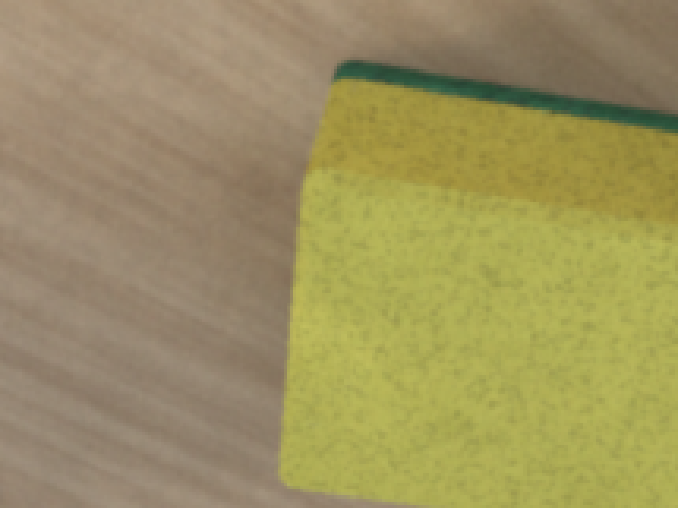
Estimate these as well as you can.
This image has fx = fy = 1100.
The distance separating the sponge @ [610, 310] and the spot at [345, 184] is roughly 4.6 cm.
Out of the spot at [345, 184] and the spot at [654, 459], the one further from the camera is the spot at [654, 459].
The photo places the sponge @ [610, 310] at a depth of 16.8 cm.
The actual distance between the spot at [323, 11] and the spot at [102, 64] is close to 4.1 cm.
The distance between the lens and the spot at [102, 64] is 19.8 cm.
